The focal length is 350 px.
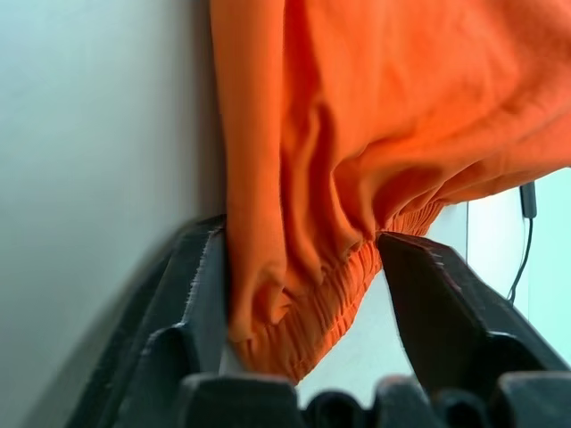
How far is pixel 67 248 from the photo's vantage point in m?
0.069

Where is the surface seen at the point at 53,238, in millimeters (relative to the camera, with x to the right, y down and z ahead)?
(-44, 5, 67)

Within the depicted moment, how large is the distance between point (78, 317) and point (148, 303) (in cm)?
2.1

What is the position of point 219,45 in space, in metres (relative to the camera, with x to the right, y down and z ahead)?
(-0.014, -0.037, 0.078)

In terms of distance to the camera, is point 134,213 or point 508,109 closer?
point 134,213

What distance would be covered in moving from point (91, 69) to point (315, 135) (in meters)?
0.049

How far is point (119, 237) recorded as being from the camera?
75 mm

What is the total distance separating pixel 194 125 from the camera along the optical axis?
0.084 m

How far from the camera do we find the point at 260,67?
0.240ft

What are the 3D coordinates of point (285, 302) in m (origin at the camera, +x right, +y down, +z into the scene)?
(0.001, 0.025, 0.100)

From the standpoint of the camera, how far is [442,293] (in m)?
0.069

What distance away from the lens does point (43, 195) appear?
0.065m

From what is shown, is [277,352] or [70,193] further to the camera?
[277,352]

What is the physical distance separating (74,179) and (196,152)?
0.027m

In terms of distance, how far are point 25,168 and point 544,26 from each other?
0.172 meters

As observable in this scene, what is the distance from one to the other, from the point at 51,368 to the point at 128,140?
0.048m

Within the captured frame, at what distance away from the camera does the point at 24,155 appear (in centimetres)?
6.3

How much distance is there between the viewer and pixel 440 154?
0.357 ft

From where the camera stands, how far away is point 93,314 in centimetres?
7.3

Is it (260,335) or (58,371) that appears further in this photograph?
(260,335)

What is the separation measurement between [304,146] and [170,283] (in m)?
0.044
